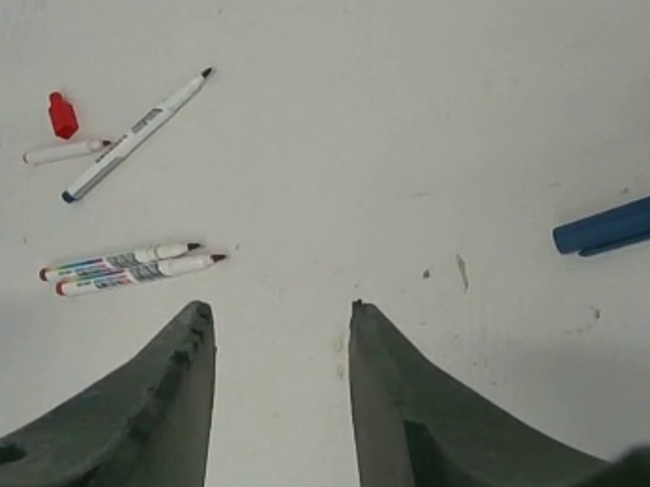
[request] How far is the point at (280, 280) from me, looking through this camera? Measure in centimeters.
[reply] 36.3 cm.
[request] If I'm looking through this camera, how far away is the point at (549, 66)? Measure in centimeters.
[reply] 30.6 cm.
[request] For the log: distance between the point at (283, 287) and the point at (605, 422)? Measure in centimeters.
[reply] 15.9 cm.
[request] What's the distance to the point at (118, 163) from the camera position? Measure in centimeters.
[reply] 45.0 cm.
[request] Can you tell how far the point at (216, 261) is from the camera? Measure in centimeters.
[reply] 38.5 cm.
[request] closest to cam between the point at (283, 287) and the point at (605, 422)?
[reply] The point at (605, 422).
